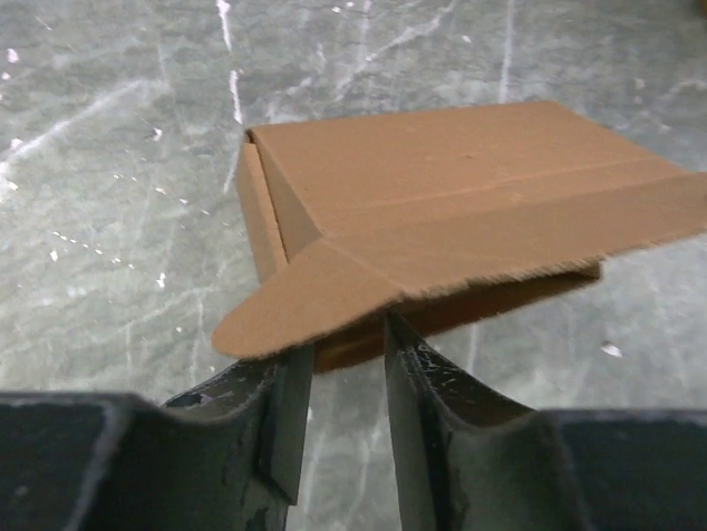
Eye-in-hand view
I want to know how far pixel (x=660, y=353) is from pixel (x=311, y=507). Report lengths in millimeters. 269 mm
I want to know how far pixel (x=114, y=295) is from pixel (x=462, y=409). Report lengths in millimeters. 183 mm
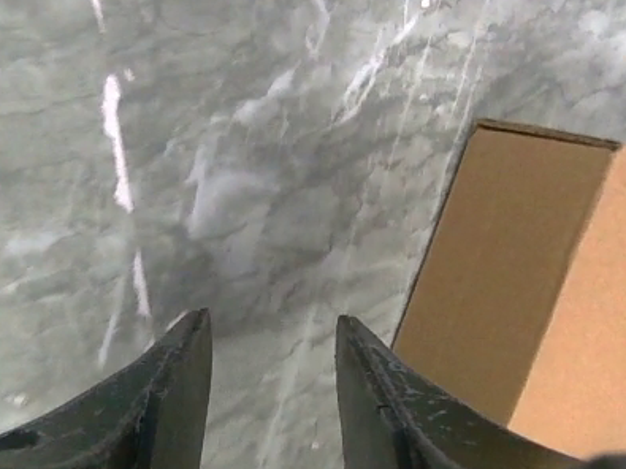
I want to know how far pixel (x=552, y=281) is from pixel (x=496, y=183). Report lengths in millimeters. 34 mm
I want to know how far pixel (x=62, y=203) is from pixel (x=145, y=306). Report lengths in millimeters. 33 mm
